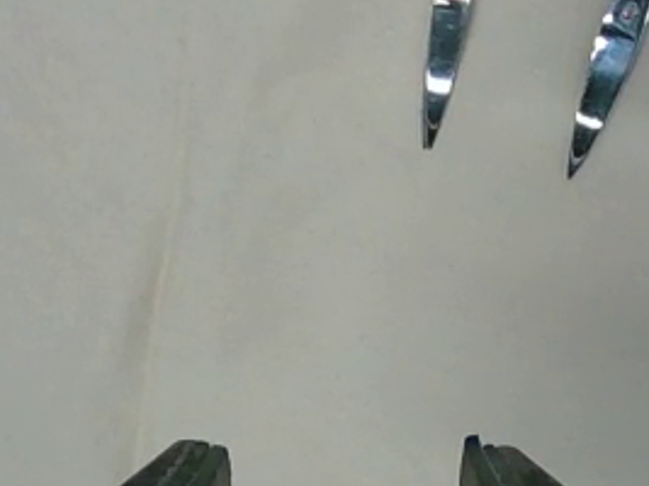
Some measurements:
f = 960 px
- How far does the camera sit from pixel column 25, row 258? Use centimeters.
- ~33.0 cm
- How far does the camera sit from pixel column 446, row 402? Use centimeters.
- ~30.0 cm
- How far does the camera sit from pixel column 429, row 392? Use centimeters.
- ~30.1 cm
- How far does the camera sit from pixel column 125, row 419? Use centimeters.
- ~33.4 cm
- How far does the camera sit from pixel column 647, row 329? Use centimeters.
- ~27.7 cm
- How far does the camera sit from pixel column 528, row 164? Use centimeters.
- ~27.6 cm
